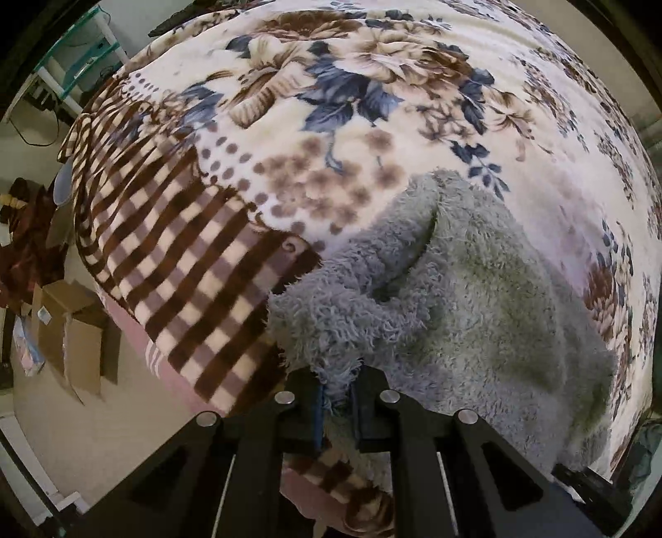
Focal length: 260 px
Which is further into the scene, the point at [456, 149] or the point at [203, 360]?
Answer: The point at [456, 149].
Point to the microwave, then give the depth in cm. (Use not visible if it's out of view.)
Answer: not visible
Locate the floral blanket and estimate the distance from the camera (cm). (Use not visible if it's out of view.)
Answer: [331, 104], 18.7cm
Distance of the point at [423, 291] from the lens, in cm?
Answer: Roughly 11.9cm.
